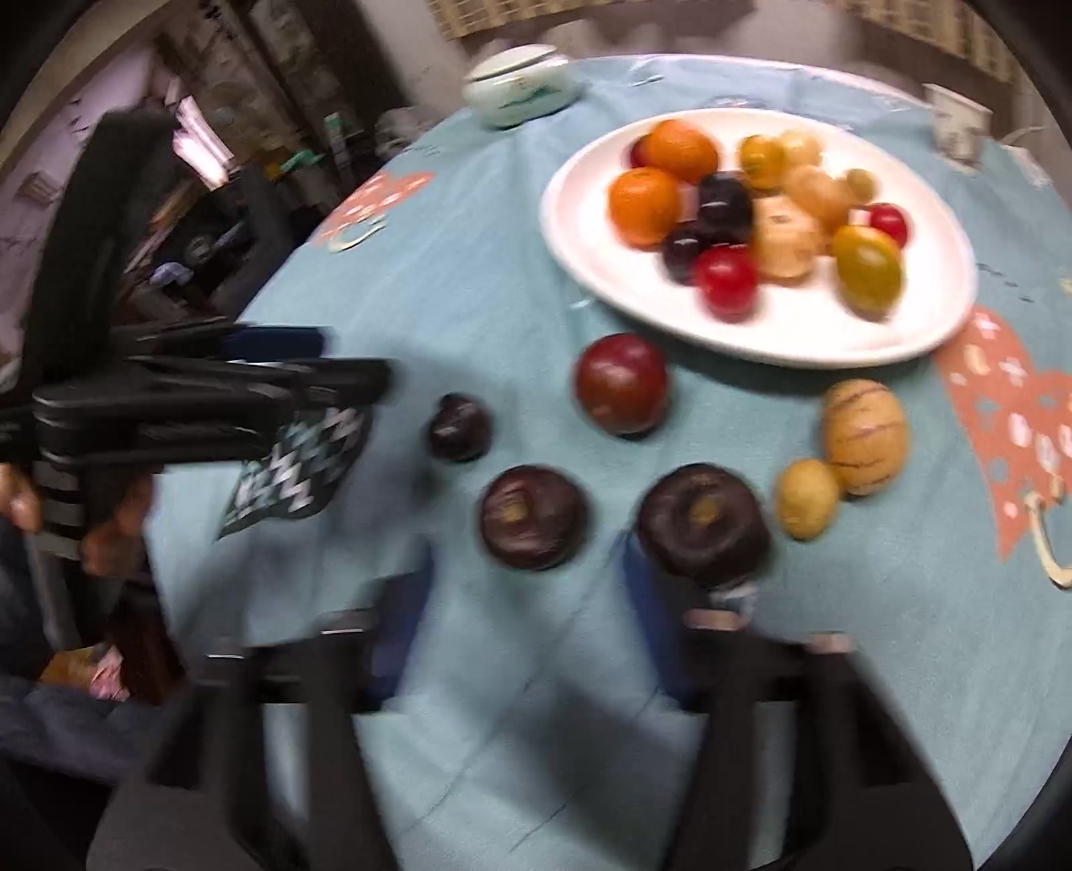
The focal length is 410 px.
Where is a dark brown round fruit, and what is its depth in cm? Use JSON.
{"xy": [534, 512], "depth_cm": 14.6}
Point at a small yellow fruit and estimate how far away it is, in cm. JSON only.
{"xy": [805, 494], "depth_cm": 11.4}
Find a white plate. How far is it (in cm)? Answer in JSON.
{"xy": [802, 325], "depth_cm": 15.2}
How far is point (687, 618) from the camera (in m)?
0.08
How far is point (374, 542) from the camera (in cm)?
18.2
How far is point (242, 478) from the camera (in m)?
0.25
